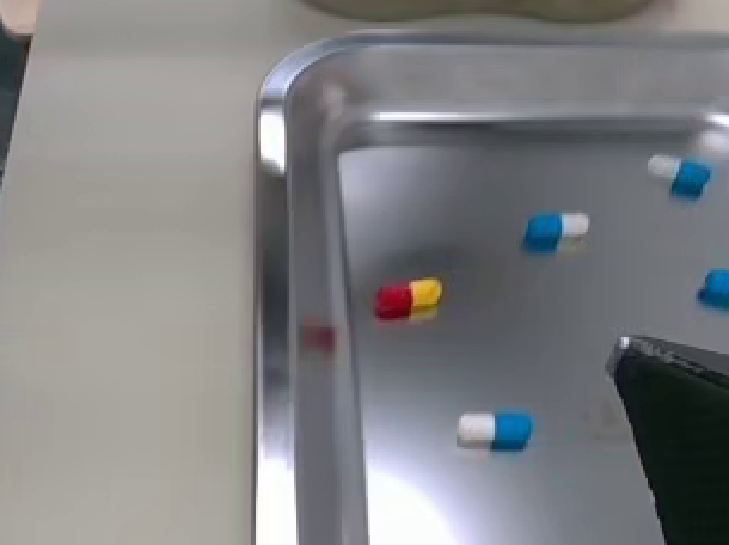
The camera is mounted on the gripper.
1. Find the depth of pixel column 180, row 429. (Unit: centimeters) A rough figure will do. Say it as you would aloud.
twenty-five centimetres
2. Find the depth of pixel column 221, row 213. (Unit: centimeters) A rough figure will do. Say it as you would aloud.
thirty-one centimetres
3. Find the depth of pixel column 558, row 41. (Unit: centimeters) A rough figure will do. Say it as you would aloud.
thirty-five centimetres
